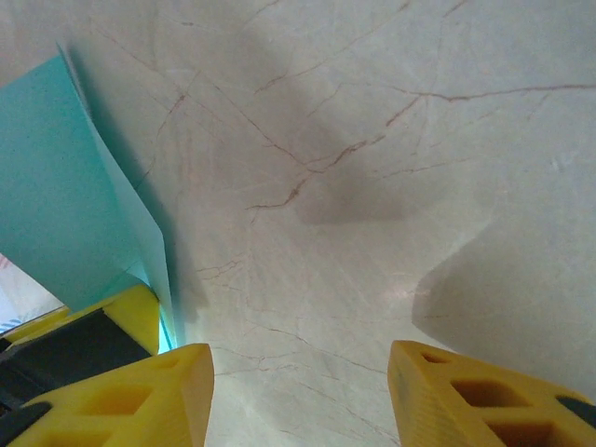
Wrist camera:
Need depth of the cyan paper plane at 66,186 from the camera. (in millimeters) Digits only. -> 179
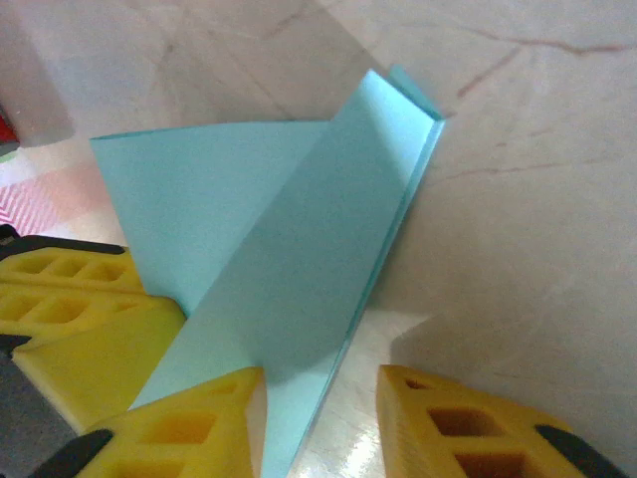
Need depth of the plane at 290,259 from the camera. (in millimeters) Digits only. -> 80
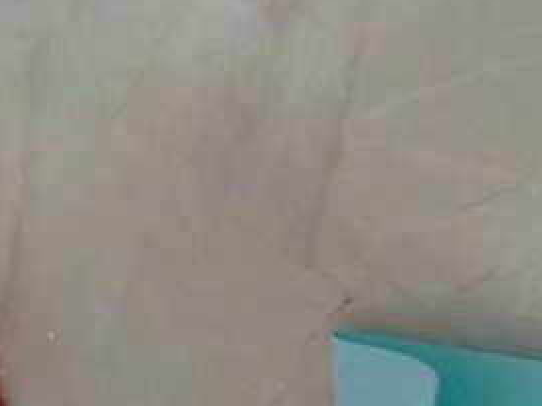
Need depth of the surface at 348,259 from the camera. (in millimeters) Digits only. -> 216
